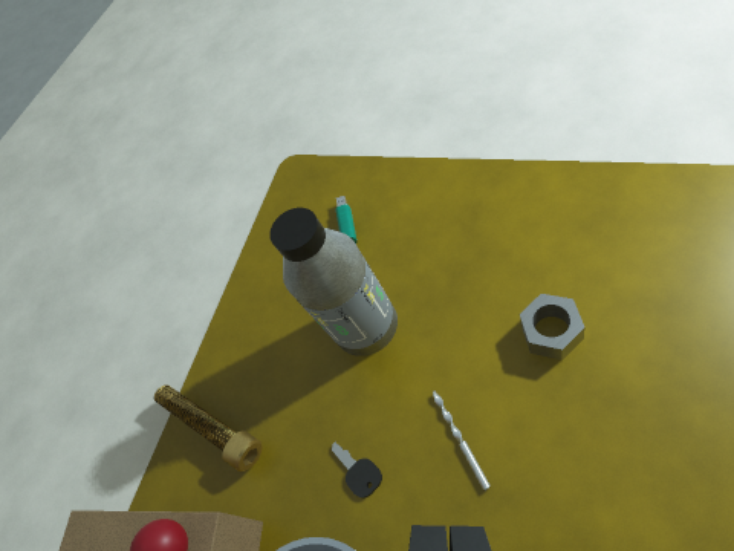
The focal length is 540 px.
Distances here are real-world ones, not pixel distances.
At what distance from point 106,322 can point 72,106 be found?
0.36 m

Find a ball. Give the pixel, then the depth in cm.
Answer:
(161, 536), 30.7 cm

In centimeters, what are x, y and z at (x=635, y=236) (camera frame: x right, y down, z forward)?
(20.4, -3.0, 39.6)

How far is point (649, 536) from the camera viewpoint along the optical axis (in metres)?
0.30

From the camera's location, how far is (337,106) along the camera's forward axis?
0.57 metres

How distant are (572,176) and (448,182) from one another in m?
0.10

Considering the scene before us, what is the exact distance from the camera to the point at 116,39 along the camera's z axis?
0.78 m

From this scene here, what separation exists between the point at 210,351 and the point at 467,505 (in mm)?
246

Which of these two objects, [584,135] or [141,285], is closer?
[584,135]

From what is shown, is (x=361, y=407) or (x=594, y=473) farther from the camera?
(x=361, y=407)

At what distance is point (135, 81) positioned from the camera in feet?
2.34

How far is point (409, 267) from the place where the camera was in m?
0.45

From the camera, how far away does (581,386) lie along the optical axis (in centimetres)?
35.6

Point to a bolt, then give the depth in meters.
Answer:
(213,429), 0.406 meters

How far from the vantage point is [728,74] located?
0.44 metres

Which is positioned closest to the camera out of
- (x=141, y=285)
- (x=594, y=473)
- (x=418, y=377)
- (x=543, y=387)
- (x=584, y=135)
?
(x=594, y=473)

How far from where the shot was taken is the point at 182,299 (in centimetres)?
50.5

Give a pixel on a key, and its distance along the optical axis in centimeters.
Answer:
(358, 473), 37.1 centimeters

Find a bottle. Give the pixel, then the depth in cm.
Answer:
(334, 282), 33.4 cm

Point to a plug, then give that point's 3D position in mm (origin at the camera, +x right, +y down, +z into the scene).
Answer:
(344, 218), at (-19, -50, 477)

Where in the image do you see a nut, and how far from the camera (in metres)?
(558, 311), 0.375 metres

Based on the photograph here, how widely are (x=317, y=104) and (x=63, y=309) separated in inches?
12.85

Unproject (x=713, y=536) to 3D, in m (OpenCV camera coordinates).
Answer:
(0.197, 0.148, 0.293)
